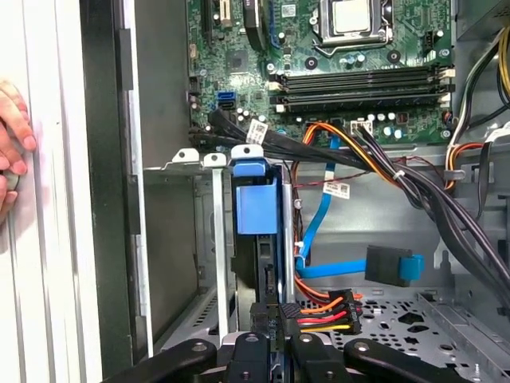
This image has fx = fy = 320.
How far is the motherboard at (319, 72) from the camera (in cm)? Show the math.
Actual span: about 24.0 cm
Opposite edges: (190, 72), (453, 72)
Span in pixels = 453 - 190 = 263 px
Distance from the camera = focal length * actual span / span in pixels = 320 * 24.0 / 263 = 29.2 cm
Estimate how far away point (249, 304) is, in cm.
18.0
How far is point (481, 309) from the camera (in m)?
0.26
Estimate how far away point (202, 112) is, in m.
0.31
